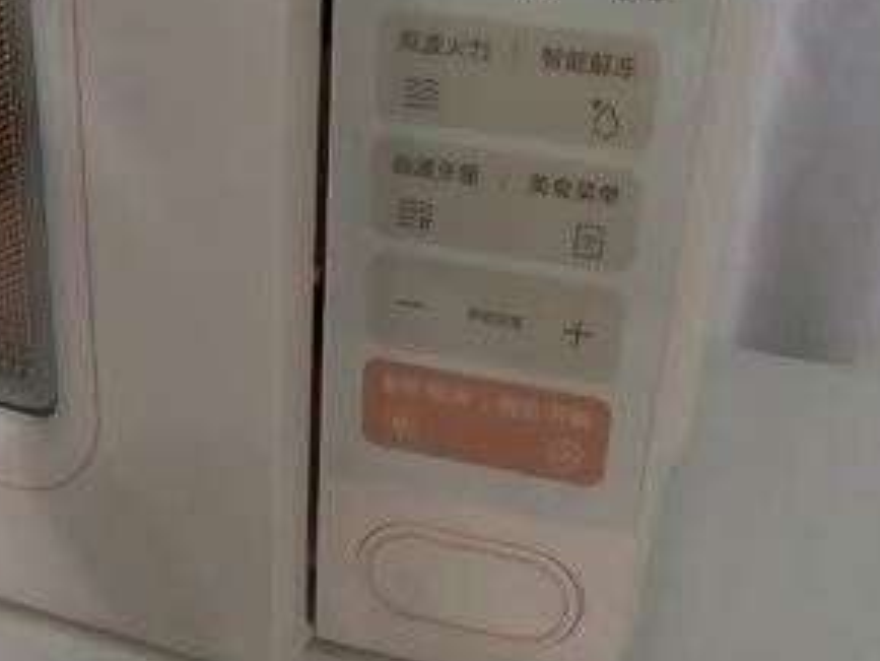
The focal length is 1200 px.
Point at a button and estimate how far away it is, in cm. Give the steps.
Pixel: (449, 580)
Edge pixels: (360, 560), (581, 608)
Apparent span = sqrt((581 - 360)**2 + (608 - 560)**2) = 226 px
Physical span ~ 5.7 cm
Distance = focal length * physical span / apparent span = 1200 * 5.7 / 226 = 30.3 cm
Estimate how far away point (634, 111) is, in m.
0.242
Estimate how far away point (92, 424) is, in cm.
30.4
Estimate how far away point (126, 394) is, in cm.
29.6
